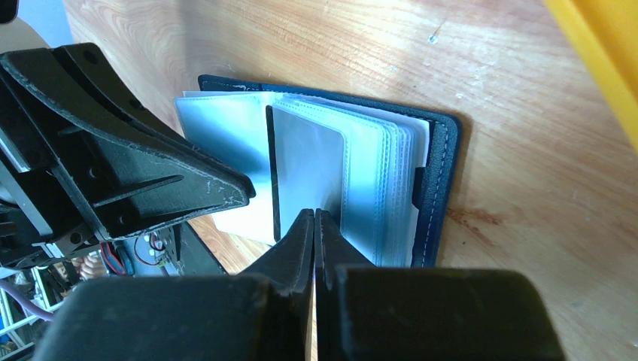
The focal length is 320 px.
the surface at 253,221 vs the surface at 292,202, which is further away -> The surface at 253,221 is the more distant one.
Of the two, the surface at 487,284 and the surface at 587,335, which one is farther back? -> The surface at 587,335.
Estimate how far from the lens the surface at 71,322 is. (in meters) -> The depth is 0.031 m.
